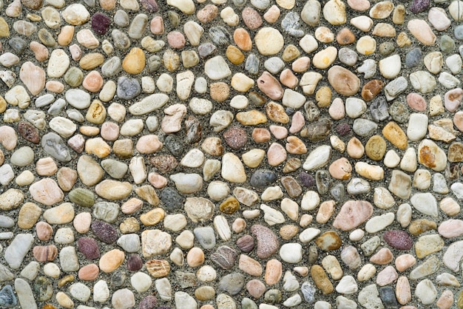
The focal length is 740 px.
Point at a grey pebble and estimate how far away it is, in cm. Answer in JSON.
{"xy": [55, 147], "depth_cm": 101.3}
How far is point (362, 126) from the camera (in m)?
1.009
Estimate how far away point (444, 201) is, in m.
1.008
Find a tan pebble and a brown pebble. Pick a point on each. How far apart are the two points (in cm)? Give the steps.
Tan pebble: pixel (251, 117), depth ≈ 101.4 cm
Brown pebble: pixel (321, 279), depth ≈ 101.1 cm
Gap across the image ≈ 24.0 cm
Depth gap = 101.4 - 101.1 = 0.3 cm
Straight-line distance = sqrt(gap across the image^2 + depth gap^2) = sqrt(24.0^2 + 0.3^2) = 24.0 cm
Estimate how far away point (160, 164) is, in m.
1.014
